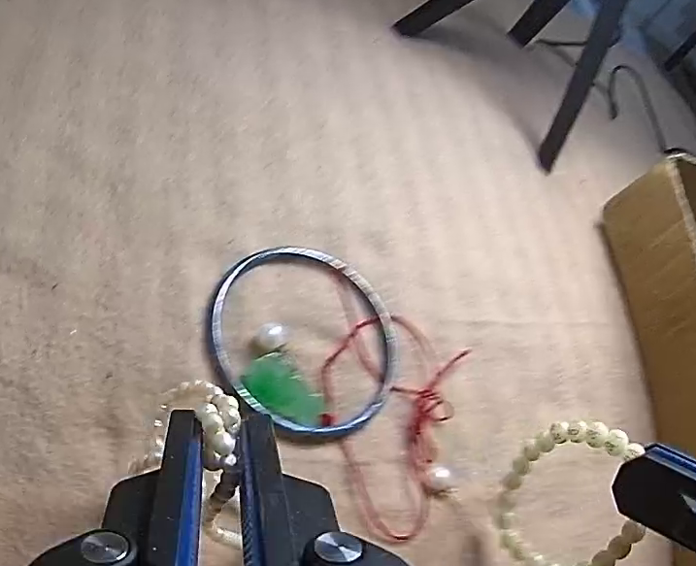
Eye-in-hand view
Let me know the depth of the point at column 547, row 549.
219 millimetres
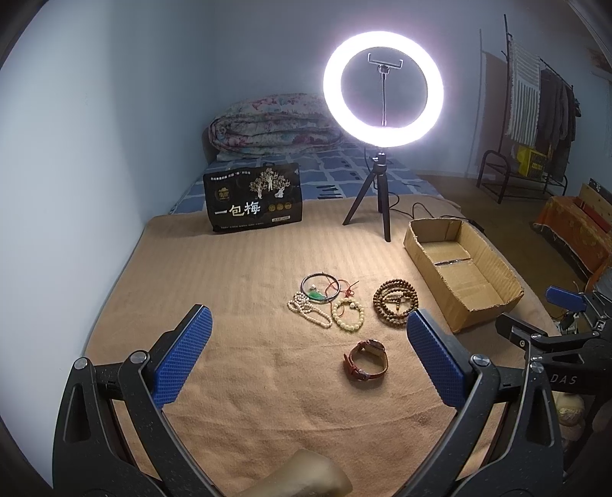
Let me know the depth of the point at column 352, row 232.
566 millimetres
